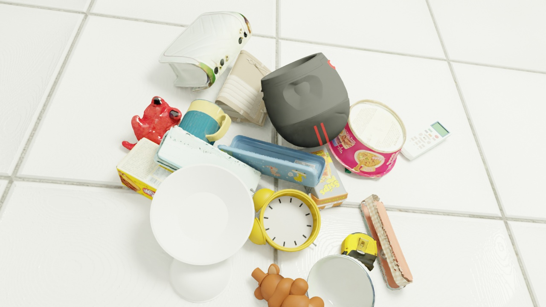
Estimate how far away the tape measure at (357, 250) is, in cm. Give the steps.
Edges: (343, 240), (375, 259)
Real size ≈ 7.1 cm
Size in the image = sqrt((375 - 343)^2 + (259 - 240)^2) = 37 px
Focal length ≈ 390 px
Distance from the camera = focal length * real size / size in the image = 390 * 7.1 / 37 = 74.8 cm
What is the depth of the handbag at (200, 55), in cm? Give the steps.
Edges: (174, 85), (244, 15)
Real size ≈ 22.9 cm
Size in the image = sqrt((244 - 174)^2 + (85 - 15)^2) = 99 px
Distance from the camera = focal length * real size / size in the image = 390 * 22.9 / 99 = 90.2 cm
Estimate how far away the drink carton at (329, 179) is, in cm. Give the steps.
Edges: (306, 148), (333, 206)
Real size ≈ 13.2 cm
Size in the image = sqrt((333 - 306)^2 + (206 - 148)^2) = 64 px
Distance from the camera = focal length * real size / size in the image = 390 * 13.2 / 64 = 80.4 cm
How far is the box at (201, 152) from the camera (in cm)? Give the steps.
Edges: (161, 141), (256, 189)
Real size ≈ 20.0 cm
Size in the image = sqrt((256 - 161)^2 + (189 - 141)^2) = 106 px
Distance from the camera = focal length * real size / size in the image = 390 * 20.0 / 106 = 73.6 cm
